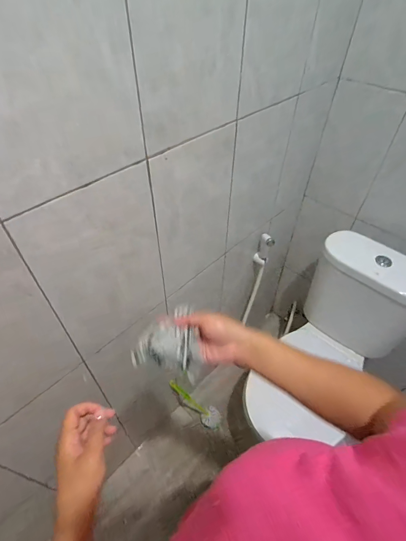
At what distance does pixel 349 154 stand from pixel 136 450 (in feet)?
4.423

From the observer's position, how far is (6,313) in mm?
488

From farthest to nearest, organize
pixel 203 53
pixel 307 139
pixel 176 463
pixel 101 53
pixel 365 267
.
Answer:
pixel 176 463
pixel 307 139
pixel 365 267
pixel 203 53
pixel 101 53

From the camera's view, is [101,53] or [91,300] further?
[91,300]

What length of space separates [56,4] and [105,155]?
0.585 ft

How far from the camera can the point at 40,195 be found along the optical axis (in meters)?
0.423

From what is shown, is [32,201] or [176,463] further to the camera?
[176,463]

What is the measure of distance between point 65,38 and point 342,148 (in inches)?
36.62

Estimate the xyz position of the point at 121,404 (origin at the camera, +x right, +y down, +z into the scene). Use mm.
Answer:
(-325, 536, 1199)

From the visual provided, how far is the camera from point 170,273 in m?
0.766

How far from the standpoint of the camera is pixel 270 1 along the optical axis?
559 mm

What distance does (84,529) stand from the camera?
0.323 m

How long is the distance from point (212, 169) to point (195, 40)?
9.93 inches

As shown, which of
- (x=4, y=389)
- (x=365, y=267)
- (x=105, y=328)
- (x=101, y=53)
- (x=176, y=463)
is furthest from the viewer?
(x=176, y=463)

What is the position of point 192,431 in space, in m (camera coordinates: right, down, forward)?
(-0.046, 0.681, 1.272)

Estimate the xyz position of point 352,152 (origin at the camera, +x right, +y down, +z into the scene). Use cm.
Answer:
(49.8, -39.2, 100.4)

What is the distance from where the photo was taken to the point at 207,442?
4.136 feet

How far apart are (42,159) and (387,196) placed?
3.310ft

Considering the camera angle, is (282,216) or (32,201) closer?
(32,201)

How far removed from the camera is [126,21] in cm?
39.2

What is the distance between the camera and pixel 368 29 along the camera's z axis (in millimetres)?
813

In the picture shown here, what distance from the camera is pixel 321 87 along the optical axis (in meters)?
0.951

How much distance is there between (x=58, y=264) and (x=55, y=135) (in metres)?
0.207
